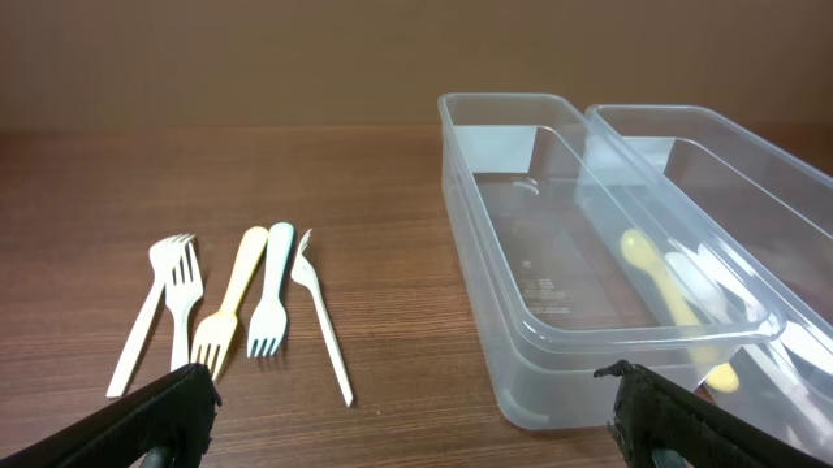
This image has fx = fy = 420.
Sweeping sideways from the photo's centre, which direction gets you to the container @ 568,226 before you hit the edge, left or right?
right

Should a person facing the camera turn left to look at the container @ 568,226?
yes

